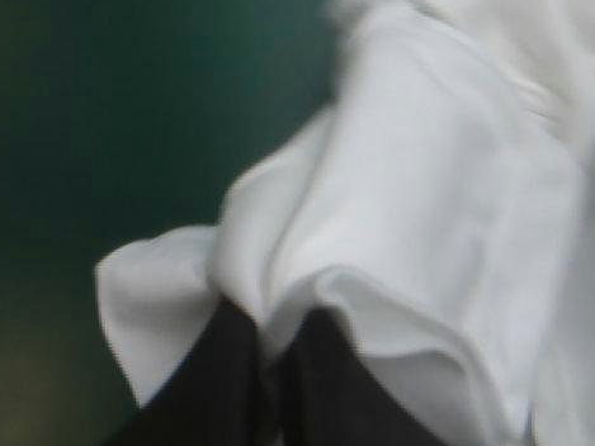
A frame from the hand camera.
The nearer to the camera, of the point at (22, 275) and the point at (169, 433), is the point at (169, 433).
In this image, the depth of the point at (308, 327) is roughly 100 millimetres.
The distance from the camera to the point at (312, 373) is 88 millimetres.
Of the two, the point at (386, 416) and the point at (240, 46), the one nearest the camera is the point at (386, 416).
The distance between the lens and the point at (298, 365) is 91 millimetres.
